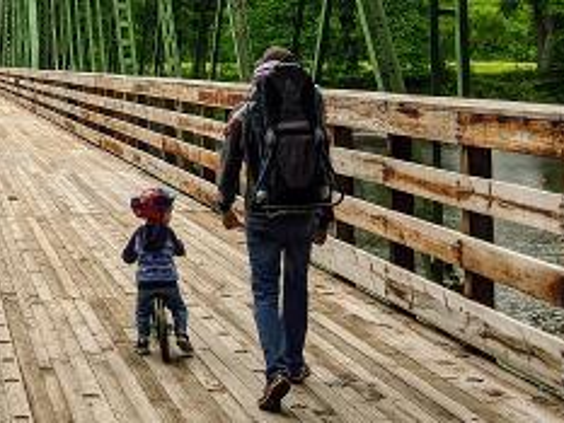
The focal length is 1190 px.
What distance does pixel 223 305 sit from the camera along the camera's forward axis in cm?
715

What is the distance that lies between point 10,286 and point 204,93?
4.40 meters

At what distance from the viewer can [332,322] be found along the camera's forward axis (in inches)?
262

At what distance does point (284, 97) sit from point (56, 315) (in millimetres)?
2352

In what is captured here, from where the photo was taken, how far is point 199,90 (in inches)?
461

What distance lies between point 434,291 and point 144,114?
29.9 feet

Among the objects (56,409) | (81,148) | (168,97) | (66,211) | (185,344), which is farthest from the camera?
(81,148)

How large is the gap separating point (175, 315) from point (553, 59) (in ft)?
161

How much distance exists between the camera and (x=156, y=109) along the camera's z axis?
14267mm

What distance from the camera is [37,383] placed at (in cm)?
514

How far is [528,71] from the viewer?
57.3 metres

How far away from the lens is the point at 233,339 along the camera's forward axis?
246 inches

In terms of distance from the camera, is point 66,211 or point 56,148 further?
point 56,148

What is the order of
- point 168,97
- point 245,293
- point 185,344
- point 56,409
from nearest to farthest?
point 56,409 → point 185,344 → point 245,293 → point 168,97

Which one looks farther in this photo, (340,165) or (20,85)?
(20,85)

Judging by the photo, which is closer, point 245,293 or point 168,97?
point 245,293

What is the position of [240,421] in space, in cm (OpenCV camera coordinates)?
(-16, 83, 473)

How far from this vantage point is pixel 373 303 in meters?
7.21

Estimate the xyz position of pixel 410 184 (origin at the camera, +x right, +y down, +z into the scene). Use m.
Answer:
(0.71, -0.15, 6.94)

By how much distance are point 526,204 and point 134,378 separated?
191 centimetres

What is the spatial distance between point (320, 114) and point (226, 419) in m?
1.33

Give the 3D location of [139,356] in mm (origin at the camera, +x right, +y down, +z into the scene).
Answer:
(-689, 707, 5766)

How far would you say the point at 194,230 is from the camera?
33.4 feet
